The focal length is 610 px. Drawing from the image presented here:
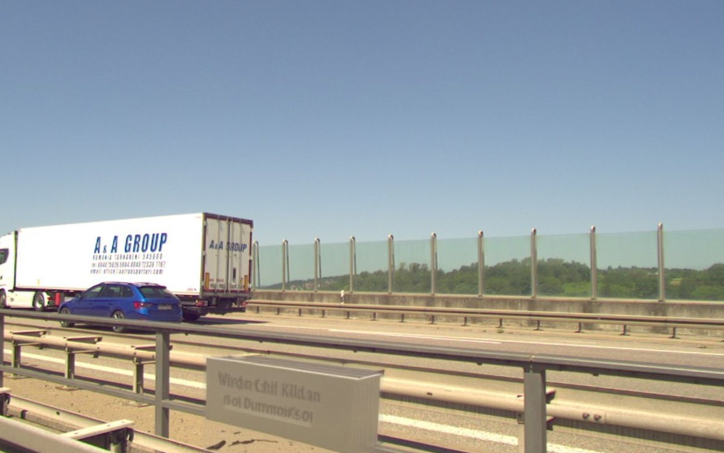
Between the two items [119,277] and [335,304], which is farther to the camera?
[335,304]

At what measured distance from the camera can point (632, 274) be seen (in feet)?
71.9

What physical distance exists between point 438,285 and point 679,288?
8.20m

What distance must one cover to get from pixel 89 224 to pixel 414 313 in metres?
14.2

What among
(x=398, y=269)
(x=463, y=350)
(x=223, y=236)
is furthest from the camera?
(x=398, y=269)

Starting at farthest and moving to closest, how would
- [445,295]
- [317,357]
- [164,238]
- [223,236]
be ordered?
[445,295], [164,238], [223,236], [317,357]

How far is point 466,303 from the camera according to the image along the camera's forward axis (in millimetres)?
24693

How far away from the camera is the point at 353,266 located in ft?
90.8

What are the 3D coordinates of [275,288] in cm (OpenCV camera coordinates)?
(-302, 208, 2083)

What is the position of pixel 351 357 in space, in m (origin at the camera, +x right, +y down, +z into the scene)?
(-0.23, 2.64, 12.66)

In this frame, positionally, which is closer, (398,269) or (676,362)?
(676,362)

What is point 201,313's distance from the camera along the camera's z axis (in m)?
14.6

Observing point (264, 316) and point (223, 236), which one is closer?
point (264, 316)

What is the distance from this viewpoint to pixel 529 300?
2341cm

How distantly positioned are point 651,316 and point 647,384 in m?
11.1

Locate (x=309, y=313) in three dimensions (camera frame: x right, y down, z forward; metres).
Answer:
(-2.49, 4.01, 28.61)

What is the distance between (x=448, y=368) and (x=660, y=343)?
35.6ft

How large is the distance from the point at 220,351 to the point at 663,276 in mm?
15374

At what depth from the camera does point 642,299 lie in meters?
21.6

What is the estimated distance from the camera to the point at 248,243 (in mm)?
19933

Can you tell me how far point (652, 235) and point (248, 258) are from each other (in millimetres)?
13328

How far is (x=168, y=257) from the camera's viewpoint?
2196cm

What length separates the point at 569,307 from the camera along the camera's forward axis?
22.6m
